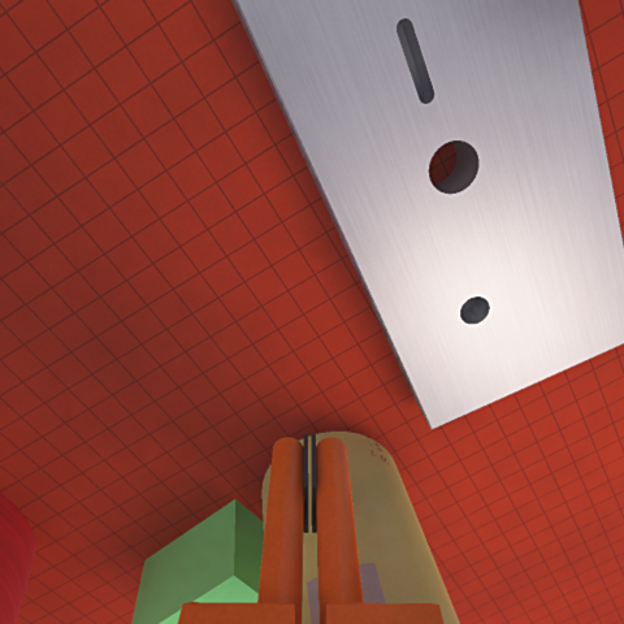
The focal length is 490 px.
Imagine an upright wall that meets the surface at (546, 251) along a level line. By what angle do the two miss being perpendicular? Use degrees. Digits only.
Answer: 0
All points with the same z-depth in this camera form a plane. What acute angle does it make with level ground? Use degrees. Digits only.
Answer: 25
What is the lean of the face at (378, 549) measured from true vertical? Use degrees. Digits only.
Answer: 0
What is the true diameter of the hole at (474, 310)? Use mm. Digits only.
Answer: 10
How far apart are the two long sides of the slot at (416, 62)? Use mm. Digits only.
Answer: 4
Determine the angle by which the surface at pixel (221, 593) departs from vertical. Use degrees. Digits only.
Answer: 89
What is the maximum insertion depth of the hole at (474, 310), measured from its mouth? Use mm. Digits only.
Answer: 9
